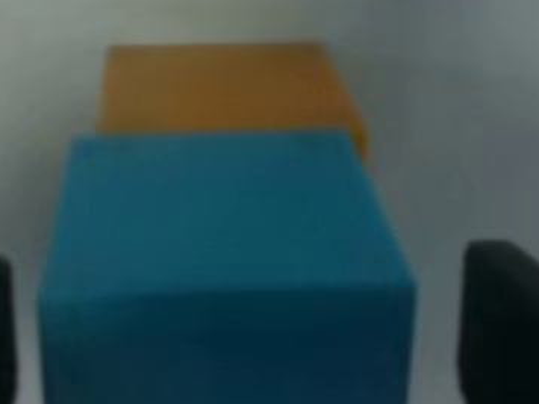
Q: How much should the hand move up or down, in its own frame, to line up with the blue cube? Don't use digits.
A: Up by one centimetre.
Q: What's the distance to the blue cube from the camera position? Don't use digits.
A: Ten centimetres.
